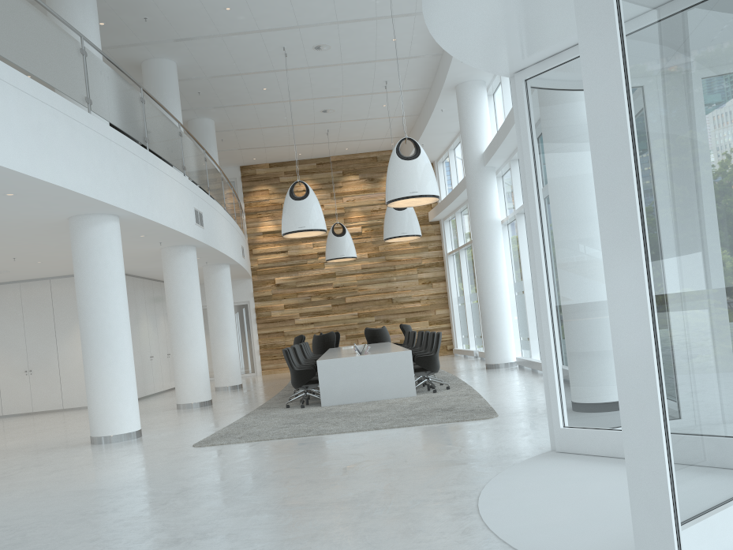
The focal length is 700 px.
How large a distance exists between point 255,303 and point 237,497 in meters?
17.3

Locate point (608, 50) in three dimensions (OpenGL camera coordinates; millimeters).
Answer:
(938, 868, -2749)

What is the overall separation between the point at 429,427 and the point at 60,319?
11.5 meters

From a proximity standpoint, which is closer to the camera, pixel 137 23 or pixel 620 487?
pixel 620 487

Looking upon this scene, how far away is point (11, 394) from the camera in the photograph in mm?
16088

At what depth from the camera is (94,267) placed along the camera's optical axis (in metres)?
9.51

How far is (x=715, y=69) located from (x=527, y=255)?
11801mm

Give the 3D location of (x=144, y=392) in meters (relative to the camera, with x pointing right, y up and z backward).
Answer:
(-5.53, -2.93, -17.39)

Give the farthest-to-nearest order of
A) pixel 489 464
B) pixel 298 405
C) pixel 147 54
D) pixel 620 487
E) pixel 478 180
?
1. pixel 478 180
2. pixel 147 54
3. pixel 298 405
4. pixel 489 464
5. pixel 620 487

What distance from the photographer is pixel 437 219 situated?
2216 centimetres

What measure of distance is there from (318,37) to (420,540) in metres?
11.5

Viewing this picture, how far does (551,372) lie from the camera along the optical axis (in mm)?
5615

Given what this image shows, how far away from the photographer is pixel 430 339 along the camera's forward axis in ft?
40.7

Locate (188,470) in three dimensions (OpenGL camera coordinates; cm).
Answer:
(-170, -187, -663)

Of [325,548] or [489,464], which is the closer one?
[325,548]

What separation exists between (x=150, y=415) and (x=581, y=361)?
30.8 feet

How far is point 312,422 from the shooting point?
9.09m

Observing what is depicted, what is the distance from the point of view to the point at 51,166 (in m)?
7.77

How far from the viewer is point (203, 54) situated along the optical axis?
1370cm

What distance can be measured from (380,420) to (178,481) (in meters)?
3.01

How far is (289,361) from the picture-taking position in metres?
11.1

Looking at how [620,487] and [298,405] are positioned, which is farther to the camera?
[298,405]

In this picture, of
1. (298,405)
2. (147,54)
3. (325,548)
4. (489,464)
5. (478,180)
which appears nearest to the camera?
(325,548)
